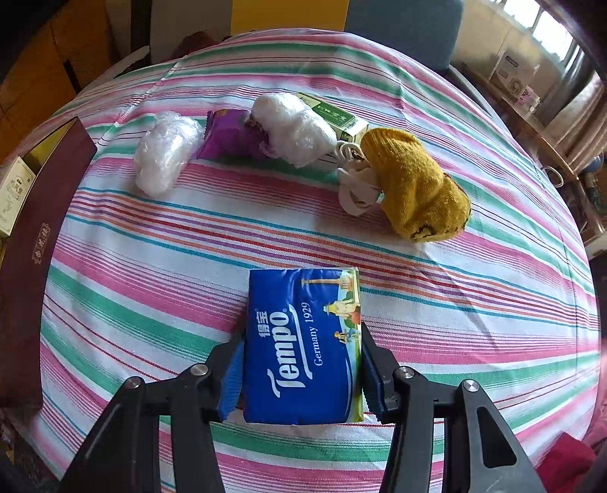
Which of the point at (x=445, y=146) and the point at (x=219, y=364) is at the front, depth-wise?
The point at (x=219, y=364)

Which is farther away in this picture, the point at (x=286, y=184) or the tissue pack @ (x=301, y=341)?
The point at (x=286, y=184)

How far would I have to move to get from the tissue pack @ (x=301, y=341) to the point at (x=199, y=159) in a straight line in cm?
17.2cm

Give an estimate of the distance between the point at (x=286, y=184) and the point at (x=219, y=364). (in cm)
13.8cm

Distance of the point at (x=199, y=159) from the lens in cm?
17.5cm

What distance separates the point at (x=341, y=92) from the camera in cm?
23.8cm

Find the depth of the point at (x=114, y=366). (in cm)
10.6cm

